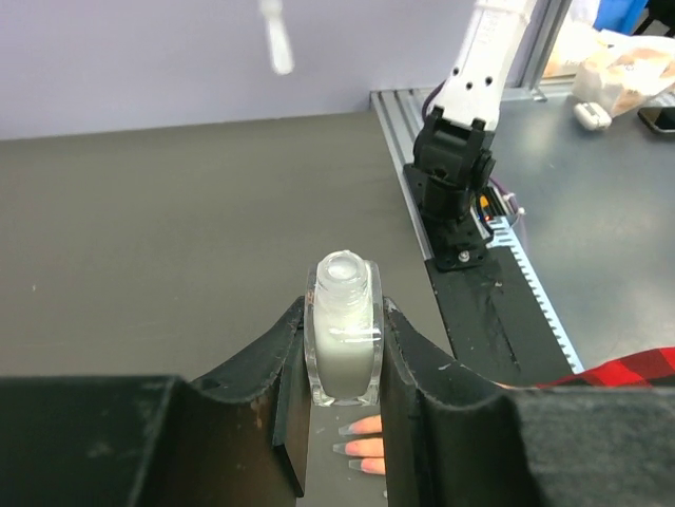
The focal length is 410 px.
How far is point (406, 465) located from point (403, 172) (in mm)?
578

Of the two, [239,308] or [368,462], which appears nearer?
[368,462]

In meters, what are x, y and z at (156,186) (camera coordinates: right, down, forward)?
(-0.275, -0.100, 0.605)

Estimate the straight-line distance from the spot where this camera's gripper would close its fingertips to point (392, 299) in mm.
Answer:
339

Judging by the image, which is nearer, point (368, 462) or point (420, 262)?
point (368, 462)

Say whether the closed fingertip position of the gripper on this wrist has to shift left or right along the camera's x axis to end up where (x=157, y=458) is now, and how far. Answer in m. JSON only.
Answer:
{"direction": "left", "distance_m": 0.017}

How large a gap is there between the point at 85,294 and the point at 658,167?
82.5cm

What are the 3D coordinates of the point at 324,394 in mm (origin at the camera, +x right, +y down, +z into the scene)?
(-5, 40, 117)

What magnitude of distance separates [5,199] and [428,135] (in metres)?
0.60

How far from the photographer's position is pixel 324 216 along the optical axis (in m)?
0.57

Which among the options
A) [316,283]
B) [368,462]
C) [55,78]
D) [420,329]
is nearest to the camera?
[316,283]

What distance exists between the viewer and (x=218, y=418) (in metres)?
0.04

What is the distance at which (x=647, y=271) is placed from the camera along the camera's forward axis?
50.3 cm

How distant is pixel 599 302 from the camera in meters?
0.47

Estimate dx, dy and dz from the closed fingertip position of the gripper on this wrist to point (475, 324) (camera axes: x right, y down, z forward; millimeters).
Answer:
(146, 59, 307)

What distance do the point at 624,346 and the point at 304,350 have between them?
46.6cm

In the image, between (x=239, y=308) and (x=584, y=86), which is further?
(x=584, y=86)

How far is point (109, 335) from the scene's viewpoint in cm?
45.2

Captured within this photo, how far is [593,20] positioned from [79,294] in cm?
101.7

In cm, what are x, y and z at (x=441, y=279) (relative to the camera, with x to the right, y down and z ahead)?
(11.9, 3.0, 49.6)

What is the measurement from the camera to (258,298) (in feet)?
1.59

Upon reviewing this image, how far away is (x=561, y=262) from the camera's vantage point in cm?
51.2

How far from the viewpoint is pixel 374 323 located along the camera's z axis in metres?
0.11

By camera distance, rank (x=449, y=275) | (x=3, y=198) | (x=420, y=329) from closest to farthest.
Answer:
1. (x=420, y=329)
2. (x=449, y=275)
3. (x=3, y=198)

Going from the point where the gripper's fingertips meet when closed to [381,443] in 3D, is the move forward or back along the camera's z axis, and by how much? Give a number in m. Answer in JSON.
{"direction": "forward", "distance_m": 0.219}

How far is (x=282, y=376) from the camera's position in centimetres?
8.3

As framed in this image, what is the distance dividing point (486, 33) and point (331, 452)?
0.43 metres
